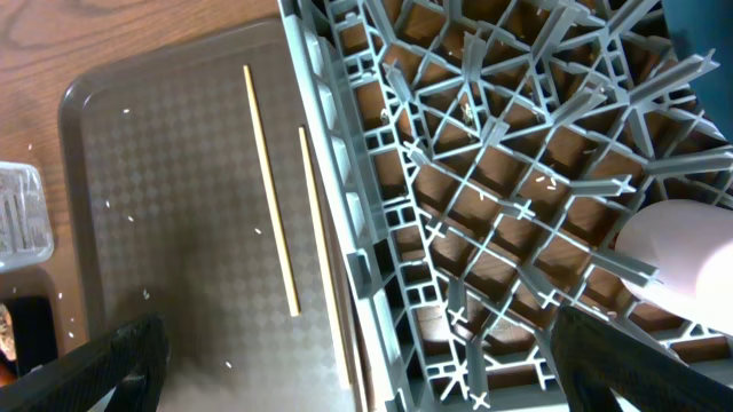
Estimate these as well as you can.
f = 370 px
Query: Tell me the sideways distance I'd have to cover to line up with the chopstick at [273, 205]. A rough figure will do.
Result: 9 cm to the left.
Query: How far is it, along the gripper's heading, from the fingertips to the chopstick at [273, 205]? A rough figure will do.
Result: Around 25 cm.
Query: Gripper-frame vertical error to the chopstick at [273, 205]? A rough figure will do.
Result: 8 cm down.
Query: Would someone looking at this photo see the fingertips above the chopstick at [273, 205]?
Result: No.
